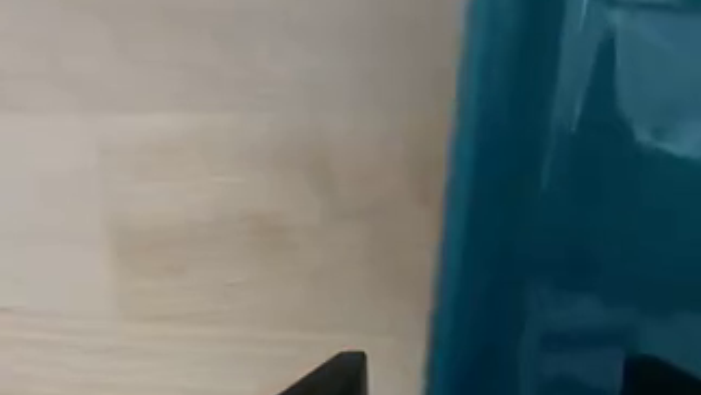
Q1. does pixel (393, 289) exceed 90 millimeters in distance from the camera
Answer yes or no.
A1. Yes.

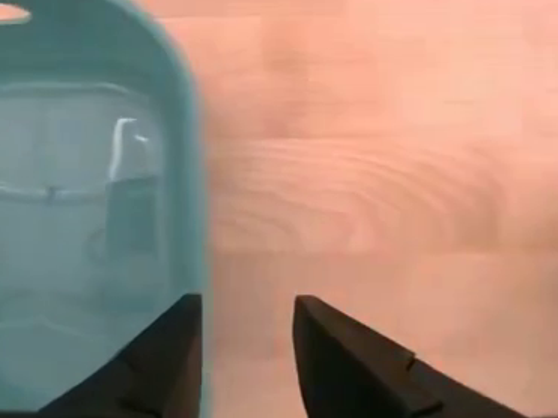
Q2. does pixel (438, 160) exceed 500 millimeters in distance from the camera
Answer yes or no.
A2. No.

